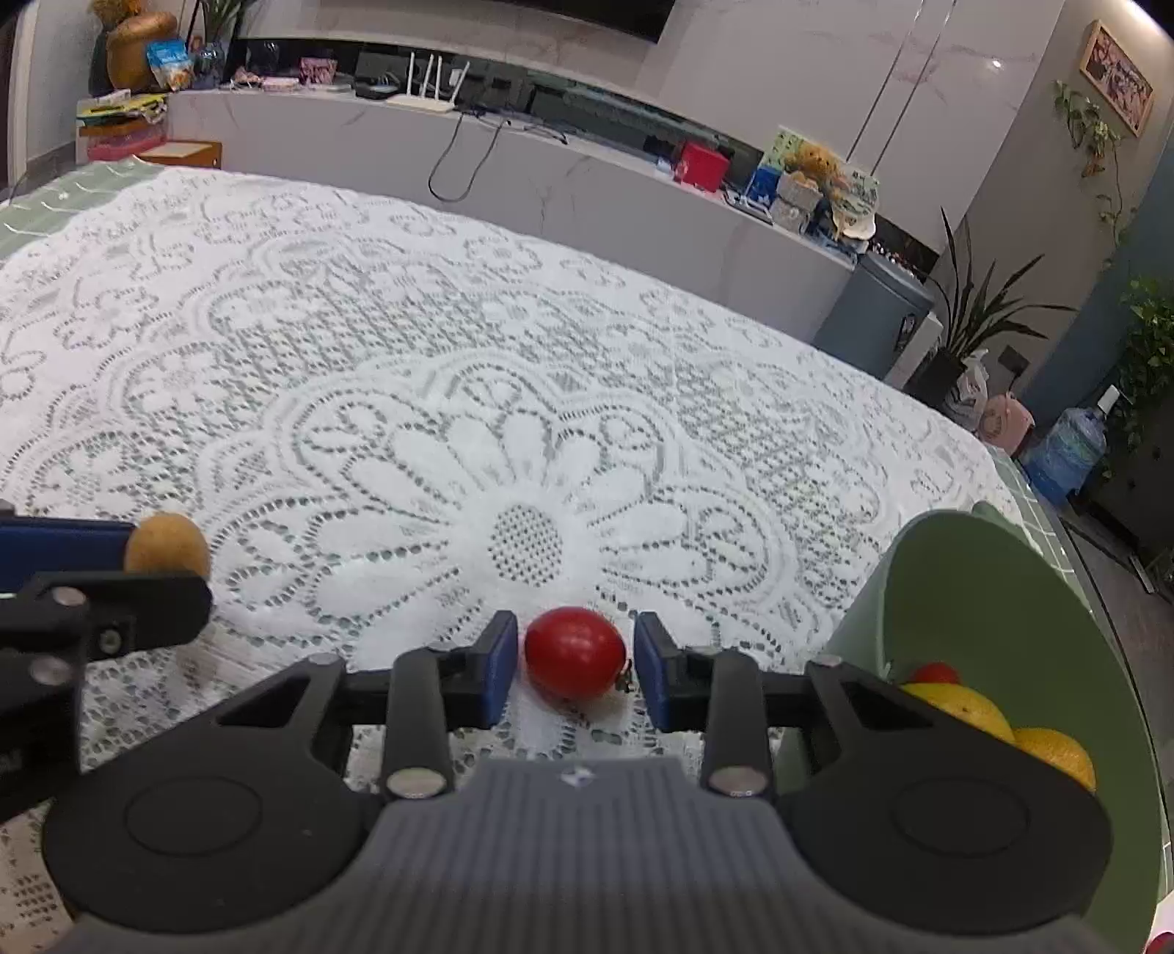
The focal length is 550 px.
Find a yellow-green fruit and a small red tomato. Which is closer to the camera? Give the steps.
Yellow-green fruit: at (165, 541), depth ≈ 11.0 cm
Small red tomato: at (577, 654), depth ≈ 15.5 cm
Depths: 11.0 < 15.5
Closer: yellow-green fruit
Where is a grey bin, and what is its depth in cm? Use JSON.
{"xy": [866, 319], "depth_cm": 132.6}
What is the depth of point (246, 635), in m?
0.14
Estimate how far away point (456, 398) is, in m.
0.25
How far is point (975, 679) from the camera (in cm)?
19.4
